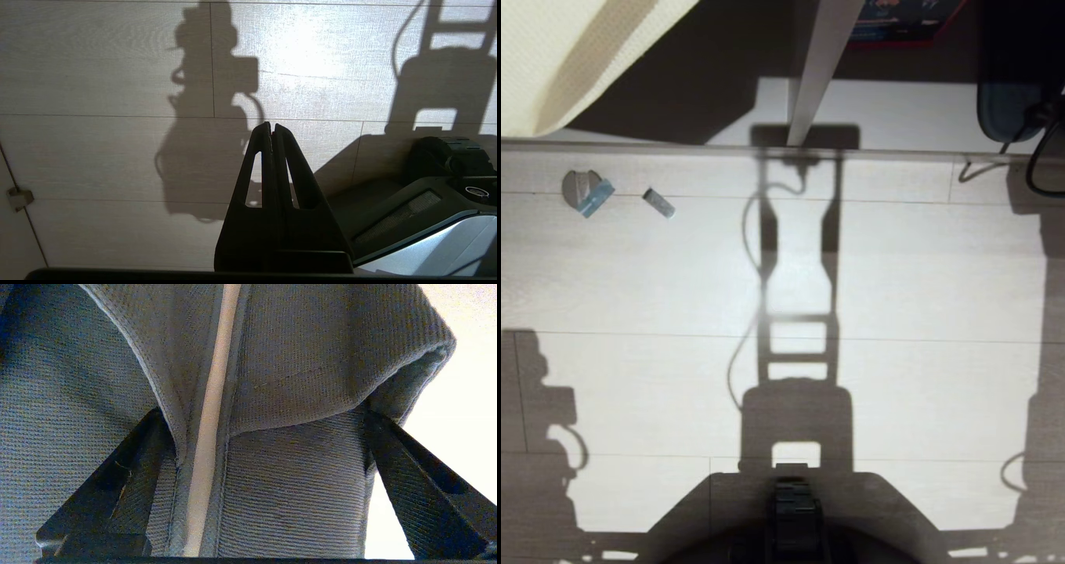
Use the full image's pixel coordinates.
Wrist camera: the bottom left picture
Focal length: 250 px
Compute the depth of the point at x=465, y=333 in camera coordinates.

~16.6 cm.

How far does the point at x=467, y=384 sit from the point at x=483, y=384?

~1.3 cm.

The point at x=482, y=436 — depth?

~16.6 cm.

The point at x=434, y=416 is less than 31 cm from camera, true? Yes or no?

Yes.

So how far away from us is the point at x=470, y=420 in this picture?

~16.5 cm.

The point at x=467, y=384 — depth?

~16.5 cm.

